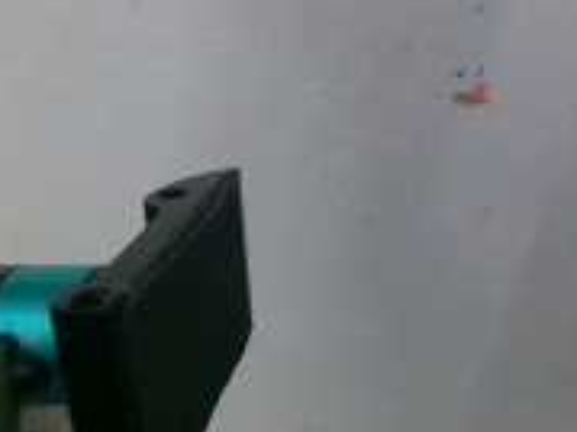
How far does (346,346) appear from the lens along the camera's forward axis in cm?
19.8

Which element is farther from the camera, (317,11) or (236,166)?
(236,166)

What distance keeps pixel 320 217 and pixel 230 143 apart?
3.2 cm

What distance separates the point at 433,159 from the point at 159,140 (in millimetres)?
78

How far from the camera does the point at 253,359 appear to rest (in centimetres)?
21.1

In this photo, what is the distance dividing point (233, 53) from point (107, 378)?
0.424 ft

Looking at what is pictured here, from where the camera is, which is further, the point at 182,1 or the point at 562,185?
the point at 182,1

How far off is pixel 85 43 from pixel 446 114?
10.3 cm

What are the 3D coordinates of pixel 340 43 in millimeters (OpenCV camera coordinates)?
(13, -44, 176)

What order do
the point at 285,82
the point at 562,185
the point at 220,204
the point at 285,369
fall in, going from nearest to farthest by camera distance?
the point at 220,204 < the point at 562,185 < the point at 285,82 < the point at 285,369

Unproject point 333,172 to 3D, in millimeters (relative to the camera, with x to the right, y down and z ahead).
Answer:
(12, -12, 186)

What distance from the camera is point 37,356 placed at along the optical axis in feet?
0.271

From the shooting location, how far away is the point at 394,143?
17.8 cm

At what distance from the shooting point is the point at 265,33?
183 mm

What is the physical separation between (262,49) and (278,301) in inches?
2.74

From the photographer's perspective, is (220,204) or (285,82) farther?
(285,82)

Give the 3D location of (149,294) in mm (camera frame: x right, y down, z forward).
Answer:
(-14, 8, 77)

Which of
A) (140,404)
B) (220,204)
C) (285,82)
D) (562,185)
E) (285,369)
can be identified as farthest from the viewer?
(285,369)

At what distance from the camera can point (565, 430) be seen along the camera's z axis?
18.0 centimetres

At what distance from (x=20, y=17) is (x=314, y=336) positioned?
0.122 meters

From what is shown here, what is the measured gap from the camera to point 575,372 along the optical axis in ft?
0.573

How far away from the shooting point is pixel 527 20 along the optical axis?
0.516 ft

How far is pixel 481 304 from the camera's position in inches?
7.08
